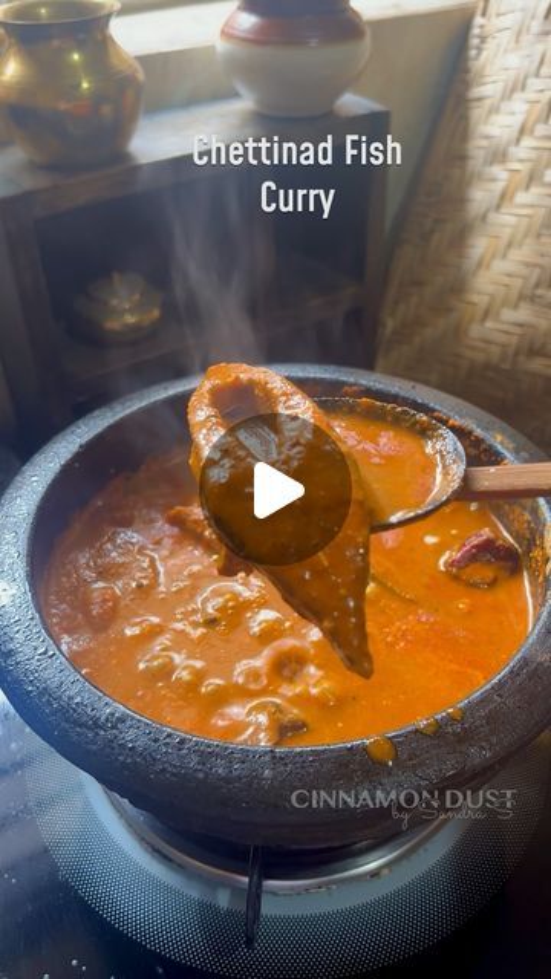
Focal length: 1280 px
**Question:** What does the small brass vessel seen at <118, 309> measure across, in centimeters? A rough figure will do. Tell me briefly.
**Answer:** The small brass vessel seen at <118, 309>: about 9 cm.

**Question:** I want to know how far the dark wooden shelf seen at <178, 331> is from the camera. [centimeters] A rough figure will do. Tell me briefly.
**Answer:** 125 cm from the camera.

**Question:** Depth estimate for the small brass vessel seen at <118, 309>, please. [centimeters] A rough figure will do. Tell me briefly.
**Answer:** 122 cm or so.

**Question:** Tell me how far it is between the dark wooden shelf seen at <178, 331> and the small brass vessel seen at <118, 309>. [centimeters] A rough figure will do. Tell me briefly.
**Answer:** 7 cm

